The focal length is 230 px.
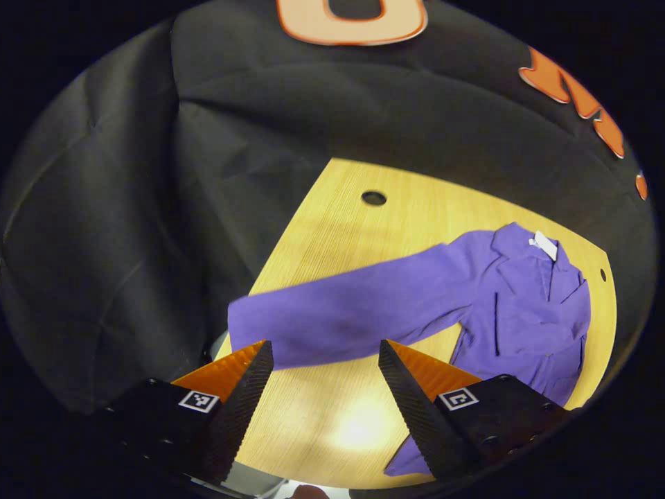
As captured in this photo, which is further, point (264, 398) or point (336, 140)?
point (336, 140)

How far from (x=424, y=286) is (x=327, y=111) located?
0.484 meters

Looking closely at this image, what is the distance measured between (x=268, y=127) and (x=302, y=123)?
0.113 meters

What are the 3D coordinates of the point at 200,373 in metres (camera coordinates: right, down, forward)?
(-0.069, 0.075, 0.084)

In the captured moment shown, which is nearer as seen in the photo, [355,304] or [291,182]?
[355,304]

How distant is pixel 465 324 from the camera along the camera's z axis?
282 millimetres

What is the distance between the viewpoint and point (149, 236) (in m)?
0.517

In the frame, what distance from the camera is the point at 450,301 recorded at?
0.313 meters

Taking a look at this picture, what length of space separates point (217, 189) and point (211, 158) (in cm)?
12.7

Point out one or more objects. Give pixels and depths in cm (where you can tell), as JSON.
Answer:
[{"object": "purple garment", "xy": [524, 312]}, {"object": "wooden table", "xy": [358, 229], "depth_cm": 41.7}]

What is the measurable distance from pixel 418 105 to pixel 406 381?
516 millimetres

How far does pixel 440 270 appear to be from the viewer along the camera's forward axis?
1.149 ft

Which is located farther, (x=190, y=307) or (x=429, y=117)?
(x=190, y=307)

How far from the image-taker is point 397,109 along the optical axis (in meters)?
0.377

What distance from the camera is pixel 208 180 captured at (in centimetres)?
63.3

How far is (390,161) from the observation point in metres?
0.534

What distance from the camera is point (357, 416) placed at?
0.210 m

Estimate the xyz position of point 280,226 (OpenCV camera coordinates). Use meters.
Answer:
(-0.187, -0.092, 0.773)
